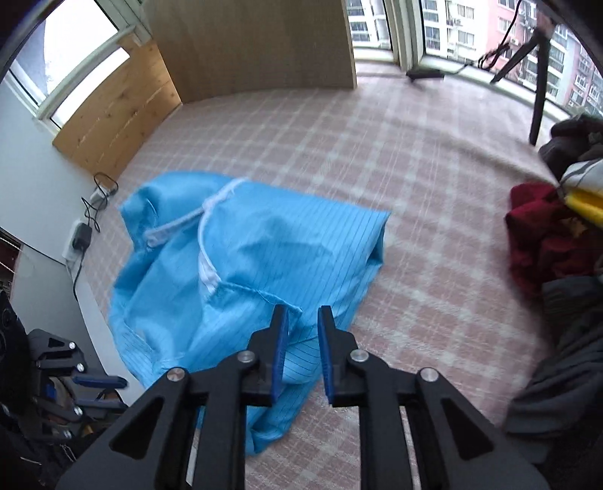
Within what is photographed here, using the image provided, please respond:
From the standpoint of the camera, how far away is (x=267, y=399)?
2.43 inches

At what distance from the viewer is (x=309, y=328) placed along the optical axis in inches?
5.98

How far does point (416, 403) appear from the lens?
0.184ft

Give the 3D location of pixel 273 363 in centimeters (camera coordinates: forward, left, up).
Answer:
(7.4, 0.9, -3.8)

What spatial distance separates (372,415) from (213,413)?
4.3 centimetres

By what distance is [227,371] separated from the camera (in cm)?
6.5

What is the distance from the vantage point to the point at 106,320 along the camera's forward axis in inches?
12.02

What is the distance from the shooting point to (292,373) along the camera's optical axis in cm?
14.2

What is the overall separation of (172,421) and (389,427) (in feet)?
0.187

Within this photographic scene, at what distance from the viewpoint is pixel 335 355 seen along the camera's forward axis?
78 millimetres

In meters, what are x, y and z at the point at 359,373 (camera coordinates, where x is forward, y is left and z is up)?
(0.067, -0.020, -0.040)

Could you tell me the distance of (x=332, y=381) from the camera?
0.067m

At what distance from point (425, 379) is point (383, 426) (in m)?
0.025
